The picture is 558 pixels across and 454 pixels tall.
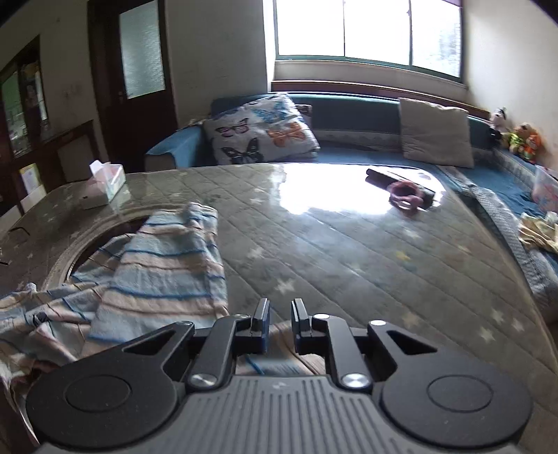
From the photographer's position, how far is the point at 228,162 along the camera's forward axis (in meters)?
1.43

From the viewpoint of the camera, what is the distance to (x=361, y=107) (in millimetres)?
1607

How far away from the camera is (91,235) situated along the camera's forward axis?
0.41 meters

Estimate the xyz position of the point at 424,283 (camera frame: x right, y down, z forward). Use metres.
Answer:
(0.184, 0.052, 0.287)

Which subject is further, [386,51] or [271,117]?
[386,51]

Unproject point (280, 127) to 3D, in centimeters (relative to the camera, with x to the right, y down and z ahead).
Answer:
(1.0, -69.3, 147.7)

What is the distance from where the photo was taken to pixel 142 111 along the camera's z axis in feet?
6.55

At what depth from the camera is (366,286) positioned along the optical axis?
0.29m

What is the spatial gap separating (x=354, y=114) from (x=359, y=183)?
143.0cm

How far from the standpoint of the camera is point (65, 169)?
85.07 inches

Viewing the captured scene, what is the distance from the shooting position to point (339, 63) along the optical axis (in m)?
1.99

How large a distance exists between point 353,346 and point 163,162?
1416 millimetres

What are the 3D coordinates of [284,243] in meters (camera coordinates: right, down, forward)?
(0.007, 0.002, 0.361)

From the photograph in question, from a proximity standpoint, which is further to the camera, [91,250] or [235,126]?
[235,126]

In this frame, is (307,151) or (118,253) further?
(307,151)

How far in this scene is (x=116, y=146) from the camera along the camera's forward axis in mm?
2144

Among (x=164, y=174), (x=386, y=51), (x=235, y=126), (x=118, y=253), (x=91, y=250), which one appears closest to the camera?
(x=118, y=253)

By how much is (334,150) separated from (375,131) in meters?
0.38

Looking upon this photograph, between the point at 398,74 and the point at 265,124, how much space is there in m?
1.66

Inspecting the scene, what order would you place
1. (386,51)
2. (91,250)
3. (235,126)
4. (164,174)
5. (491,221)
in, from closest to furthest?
(91,250) → (164,174) → (491,221) → (235,126) → (386,51)

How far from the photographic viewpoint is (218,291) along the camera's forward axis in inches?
11.18

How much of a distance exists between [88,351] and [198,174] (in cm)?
47.7

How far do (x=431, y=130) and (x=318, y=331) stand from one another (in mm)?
1966
